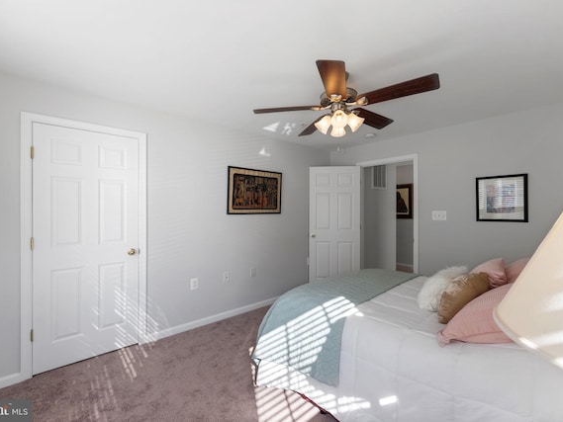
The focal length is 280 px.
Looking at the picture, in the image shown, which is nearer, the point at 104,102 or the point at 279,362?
the point at 279,362

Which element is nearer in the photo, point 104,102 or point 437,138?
point 104,102

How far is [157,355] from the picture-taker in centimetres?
253

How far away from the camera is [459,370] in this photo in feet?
4.30

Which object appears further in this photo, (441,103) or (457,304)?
(441,103)

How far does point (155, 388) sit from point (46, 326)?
43.3 inches

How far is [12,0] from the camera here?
1396 mm

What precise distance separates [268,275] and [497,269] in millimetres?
2638

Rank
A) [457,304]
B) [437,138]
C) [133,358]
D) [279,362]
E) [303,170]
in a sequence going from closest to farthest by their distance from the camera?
[457,304], [279,362], [133,358], [437,138], [303,170]

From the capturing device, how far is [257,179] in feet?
12.1

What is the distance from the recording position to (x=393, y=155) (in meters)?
3.84

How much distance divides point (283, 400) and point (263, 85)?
241cm

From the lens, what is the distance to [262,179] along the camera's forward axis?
12.3ft

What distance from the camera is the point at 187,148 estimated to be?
3.08 m

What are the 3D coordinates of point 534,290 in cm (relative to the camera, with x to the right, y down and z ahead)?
(54, 17, 59)

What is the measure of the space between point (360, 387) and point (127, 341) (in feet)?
7.44

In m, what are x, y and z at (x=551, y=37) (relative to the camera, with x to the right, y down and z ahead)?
(1.61, -1.04, 1.65)

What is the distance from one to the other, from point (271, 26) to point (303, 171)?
9.09ft

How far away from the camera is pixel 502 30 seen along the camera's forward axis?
160cm

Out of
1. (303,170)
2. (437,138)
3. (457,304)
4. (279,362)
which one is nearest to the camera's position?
(457,304)

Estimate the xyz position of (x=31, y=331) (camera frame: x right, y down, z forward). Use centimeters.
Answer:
(-201, 97, 220)

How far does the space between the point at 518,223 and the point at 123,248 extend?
4.00 metres

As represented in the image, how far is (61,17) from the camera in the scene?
1.52m
